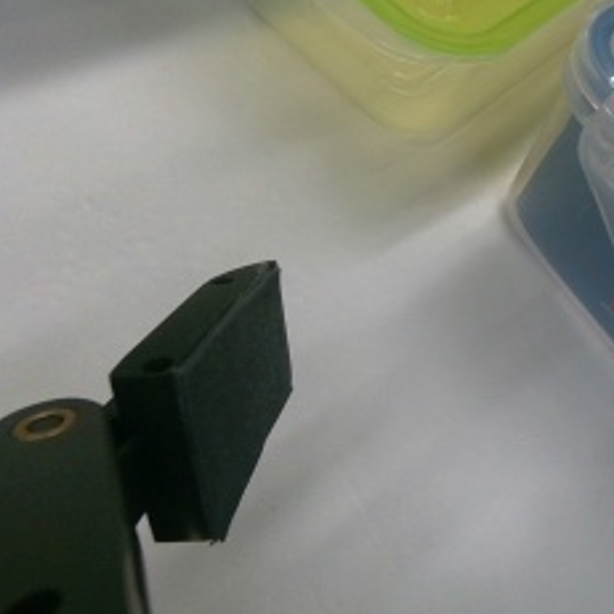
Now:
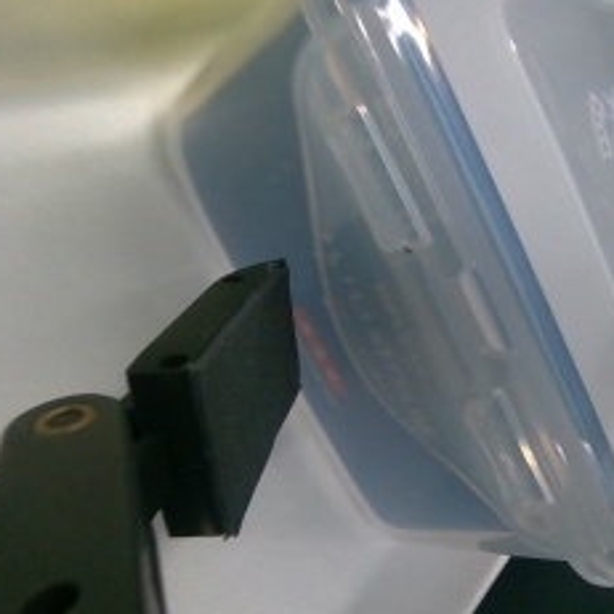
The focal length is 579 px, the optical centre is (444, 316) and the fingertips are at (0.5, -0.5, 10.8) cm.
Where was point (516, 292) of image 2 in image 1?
out of view
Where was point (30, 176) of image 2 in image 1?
[444, 256]
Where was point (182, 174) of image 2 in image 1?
[521, 232]
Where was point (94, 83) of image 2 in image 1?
[466, 194]
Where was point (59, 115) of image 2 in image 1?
[449, 220]
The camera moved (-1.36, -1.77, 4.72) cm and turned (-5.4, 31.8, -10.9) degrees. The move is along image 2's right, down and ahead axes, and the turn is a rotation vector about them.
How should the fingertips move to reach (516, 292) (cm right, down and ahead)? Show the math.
In image 1: out of view, so can't triangulate
Depth by eye ≈ 9.1 cm
Right of the camera = (x − centre x) × depth ÷ focal length = (516 − 444) × 9.1 ÷ 579 = 1.1 cm
Down from the camera = (y − centre y) × depth ÷ focal length = (292 − 316) × 9.1 ÷ 579 = -0.4 cm
Offset = (right, down, depth) − fingertips = (1.1, -0.4, 9.1) − (0.5, -0.5, 10.8) = (0.6, 0.1, -1.7) cm
Between the fingers? yes
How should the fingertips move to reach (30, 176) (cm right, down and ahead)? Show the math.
In image 1: (444, 256)
Lens distortion: small
Corrected for the turn = (444, 256) rotated by (5.4, -31.8, 10.9) degrees = (105, 150)
Disparity in x = 105 − 30 = 75 px
Pixels from centre = 105 − 444 = -339 px
Depth = (focal length × move right − pixels from centre × move ahead) ÷ disparity = (579 × (-1.36) − (-339) × 4.72) ÷ 75 = (-787.44 − (-1600.08)) ÷ 75 = 812.64 ÷ 75 = 10.8 cm
Right of the camera = (x − centre x) × depth ÷ focal length = (30 − 444) × 10.8 ÷ 579 = -7.7 cm
Down from the camera = (y − centre y) × depth ÷ focal length = (176 − 316) × 10.8 ÷ 579 = -2.6 cm
Offset = (right, down, depth) − fingertips = (-7.7, -2.6, 10.8) − (0.5, -0.5, 10.8) = (-8.2, -2.1, 0.0) cm
Between the fingers? no
